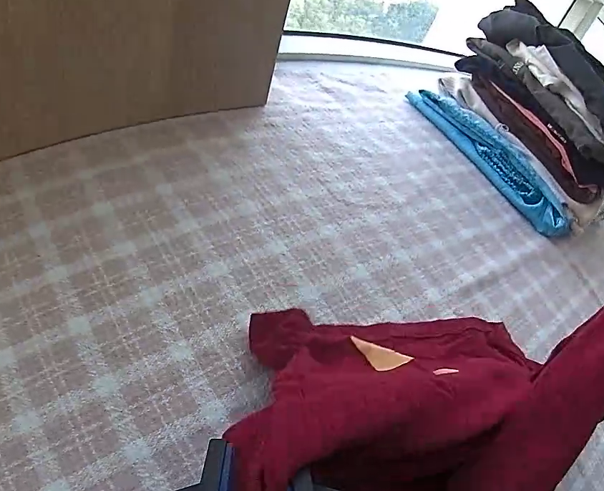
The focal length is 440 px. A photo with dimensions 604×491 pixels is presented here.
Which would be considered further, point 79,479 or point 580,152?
point 580,152

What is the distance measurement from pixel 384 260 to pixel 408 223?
0.061 meters

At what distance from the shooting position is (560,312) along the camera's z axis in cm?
38.8

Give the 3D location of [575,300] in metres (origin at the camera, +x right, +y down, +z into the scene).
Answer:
(0.301, 0.043, 0.415)

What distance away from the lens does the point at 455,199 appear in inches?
17.25

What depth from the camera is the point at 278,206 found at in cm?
33.1

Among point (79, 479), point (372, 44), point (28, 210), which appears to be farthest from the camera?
point (372, 44)

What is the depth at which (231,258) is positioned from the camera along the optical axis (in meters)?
0.282

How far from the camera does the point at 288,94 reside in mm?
466

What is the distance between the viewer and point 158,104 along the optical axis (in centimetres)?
34.9

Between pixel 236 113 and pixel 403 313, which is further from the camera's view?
pixel 236 113

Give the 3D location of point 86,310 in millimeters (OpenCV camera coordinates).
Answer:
(-120, 33, 222)

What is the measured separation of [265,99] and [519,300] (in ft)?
1.000

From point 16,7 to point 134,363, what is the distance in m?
0.246

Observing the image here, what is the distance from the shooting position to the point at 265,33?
371 mm

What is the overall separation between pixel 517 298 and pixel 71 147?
1.304ft

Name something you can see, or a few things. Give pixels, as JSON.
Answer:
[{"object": "dark red garment", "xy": [415, 417]}]

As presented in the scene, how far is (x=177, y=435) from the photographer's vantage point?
0.639 ft
